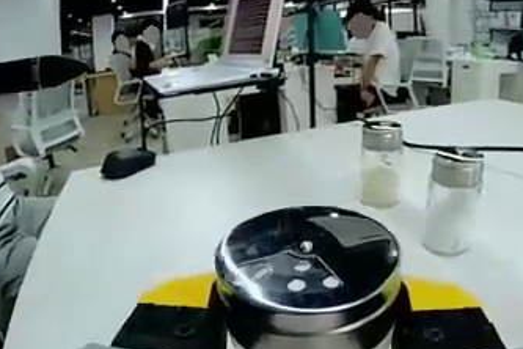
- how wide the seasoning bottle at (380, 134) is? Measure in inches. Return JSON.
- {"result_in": 1.7}
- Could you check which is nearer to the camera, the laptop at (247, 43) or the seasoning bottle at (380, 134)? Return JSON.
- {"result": "seasoning bottle"}
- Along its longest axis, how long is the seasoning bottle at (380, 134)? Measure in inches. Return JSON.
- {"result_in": 3.6}
